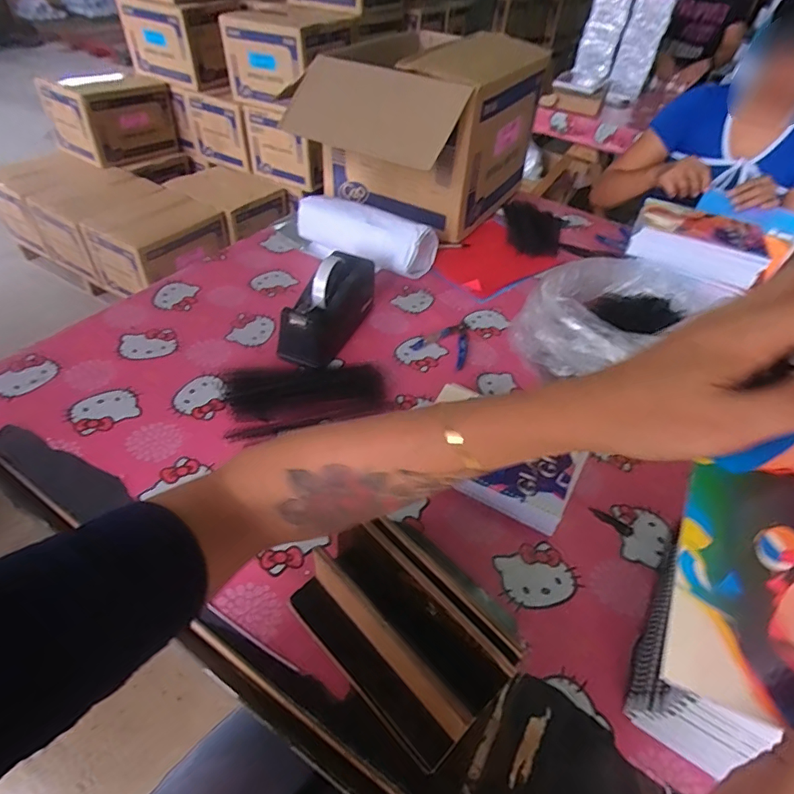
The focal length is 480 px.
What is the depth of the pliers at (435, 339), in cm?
79.6
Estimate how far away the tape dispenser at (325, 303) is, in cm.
75.0
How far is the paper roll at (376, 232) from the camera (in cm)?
92.6
